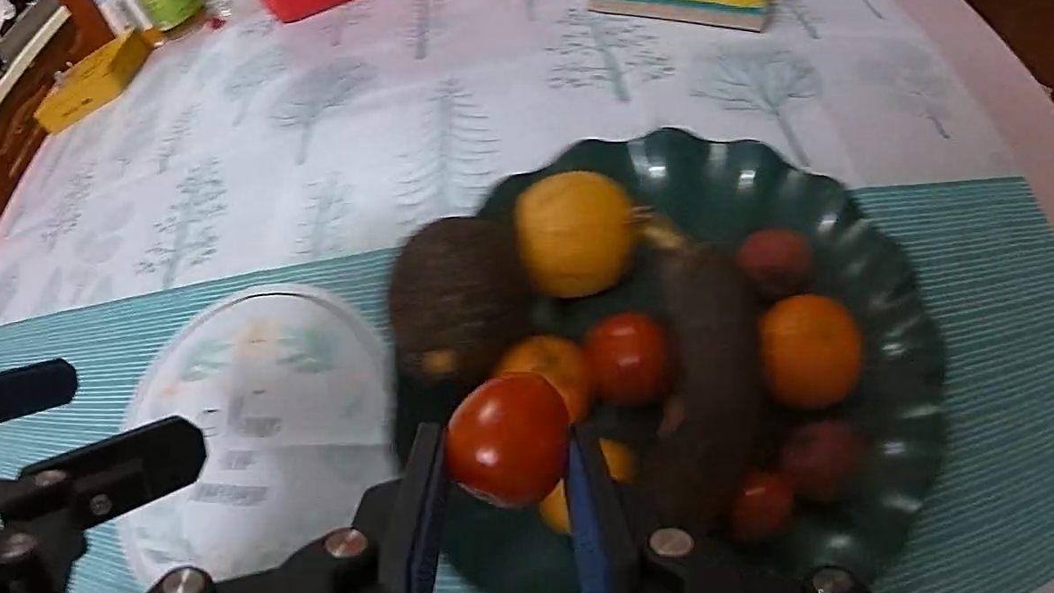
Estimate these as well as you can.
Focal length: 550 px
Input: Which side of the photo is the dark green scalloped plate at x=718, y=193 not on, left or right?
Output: left
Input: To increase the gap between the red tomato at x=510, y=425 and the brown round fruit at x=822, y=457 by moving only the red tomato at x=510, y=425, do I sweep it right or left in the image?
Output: left
